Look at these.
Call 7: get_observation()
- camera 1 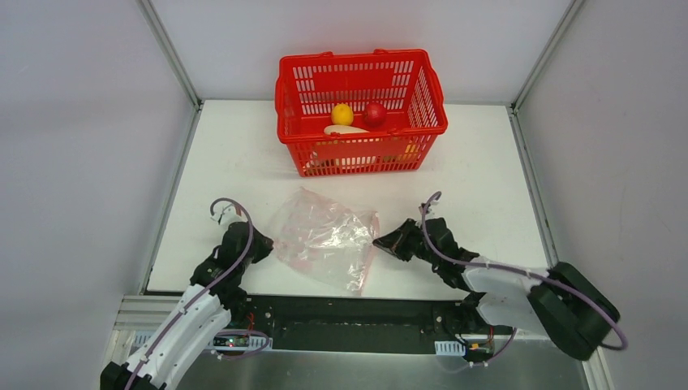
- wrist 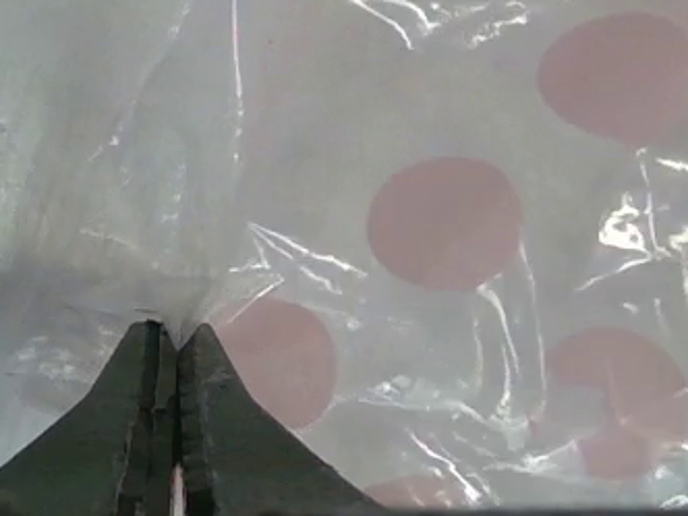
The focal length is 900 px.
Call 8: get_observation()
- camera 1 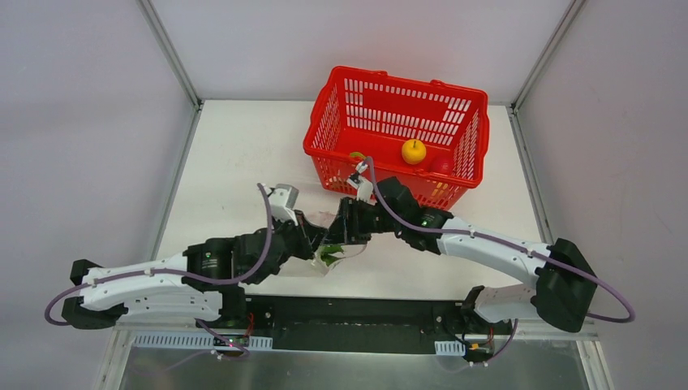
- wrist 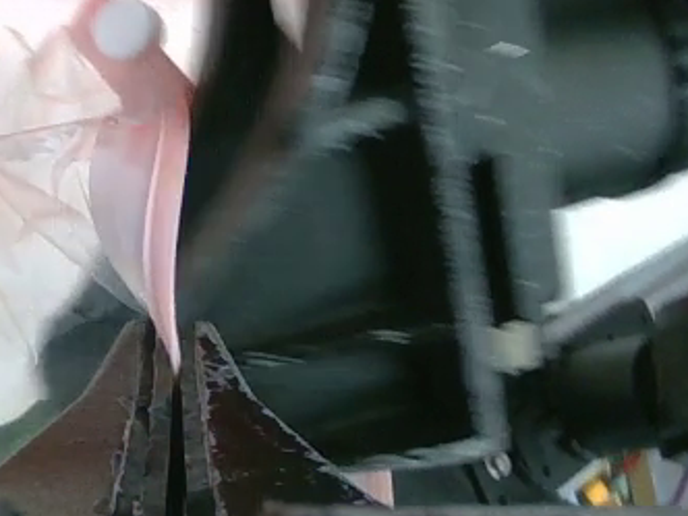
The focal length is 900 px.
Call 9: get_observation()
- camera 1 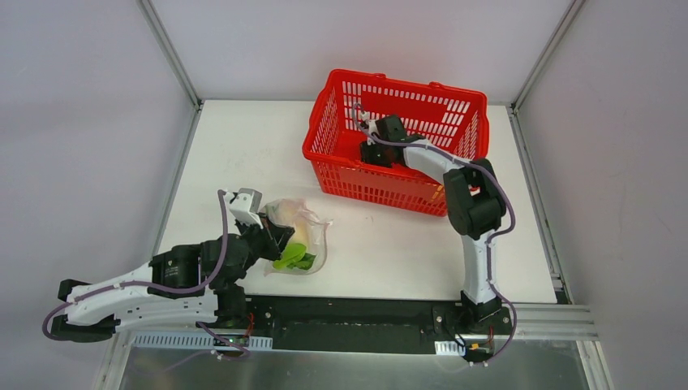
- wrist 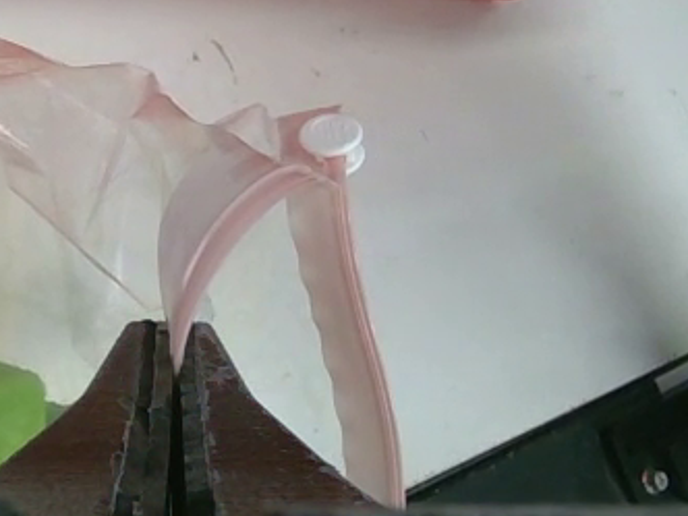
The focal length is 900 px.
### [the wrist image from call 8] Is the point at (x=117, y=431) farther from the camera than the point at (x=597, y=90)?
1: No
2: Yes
1

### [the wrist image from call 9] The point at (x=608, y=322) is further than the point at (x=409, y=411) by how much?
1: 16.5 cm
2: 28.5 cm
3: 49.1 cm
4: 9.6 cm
4

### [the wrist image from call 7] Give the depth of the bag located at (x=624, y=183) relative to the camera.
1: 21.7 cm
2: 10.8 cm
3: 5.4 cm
1

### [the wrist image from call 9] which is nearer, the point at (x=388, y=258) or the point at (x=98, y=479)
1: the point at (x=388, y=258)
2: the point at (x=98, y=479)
2

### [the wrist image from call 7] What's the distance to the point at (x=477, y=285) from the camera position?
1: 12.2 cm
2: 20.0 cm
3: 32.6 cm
2

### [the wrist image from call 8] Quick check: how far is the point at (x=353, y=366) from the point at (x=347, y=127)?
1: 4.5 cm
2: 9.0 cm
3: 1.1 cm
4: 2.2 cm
1

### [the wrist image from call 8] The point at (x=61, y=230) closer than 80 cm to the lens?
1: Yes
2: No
1

